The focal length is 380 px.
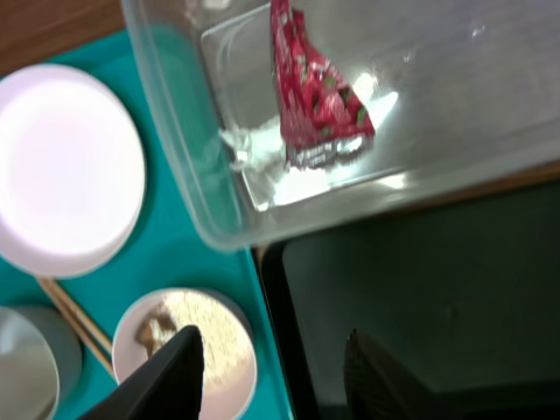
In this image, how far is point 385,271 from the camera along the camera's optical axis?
0.31m

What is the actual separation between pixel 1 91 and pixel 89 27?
0.10 m

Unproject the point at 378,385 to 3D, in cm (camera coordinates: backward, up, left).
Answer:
(-6.7, -3.1, -1.7)

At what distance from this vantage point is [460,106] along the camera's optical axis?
0.950 feet

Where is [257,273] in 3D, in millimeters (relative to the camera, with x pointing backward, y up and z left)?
(-317, -53, 19)

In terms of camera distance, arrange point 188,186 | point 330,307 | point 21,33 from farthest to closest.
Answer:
point 21,33
point 330,307
point 188,186

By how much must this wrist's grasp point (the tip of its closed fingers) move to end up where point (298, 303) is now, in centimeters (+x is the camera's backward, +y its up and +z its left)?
(-23.2, -4.6, -1.8)

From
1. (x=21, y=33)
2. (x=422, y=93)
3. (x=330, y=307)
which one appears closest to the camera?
(x=422, y=93)

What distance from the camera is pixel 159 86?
0.23 metres

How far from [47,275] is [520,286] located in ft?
1.31

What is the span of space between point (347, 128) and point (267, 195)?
10.3 centimetres

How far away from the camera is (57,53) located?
1.130ft

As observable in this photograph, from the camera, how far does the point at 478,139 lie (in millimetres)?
289

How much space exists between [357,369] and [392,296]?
0.803 ft

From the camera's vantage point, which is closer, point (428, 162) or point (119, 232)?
point (428, 162)

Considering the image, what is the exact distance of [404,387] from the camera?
0.06 m

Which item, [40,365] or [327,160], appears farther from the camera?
[40,365]

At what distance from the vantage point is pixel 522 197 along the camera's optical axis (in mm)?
290

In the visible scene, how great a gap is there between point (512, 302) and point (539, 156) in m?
0.11

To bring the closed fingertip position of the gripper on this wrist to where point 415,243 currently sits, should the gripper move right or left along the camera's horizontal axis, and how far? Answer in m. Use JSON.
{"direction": "right", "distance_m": 0.111}

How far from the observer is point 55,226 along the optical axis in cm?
34.9

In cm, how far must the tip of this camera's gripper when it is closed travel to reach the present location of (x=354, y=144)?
16.8

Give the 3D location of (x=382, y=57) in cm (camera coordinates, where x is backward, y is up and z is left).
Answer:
(-29.6, 11.9, -8.0)

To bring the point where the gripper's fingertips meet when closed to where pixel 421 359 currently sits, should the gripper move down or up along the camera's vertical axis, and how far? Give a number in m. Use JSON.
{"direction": "down", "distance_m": 0.089}

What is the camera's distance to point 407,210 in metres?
0.30

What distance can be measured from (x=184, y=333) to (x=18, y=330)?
1.245 feet
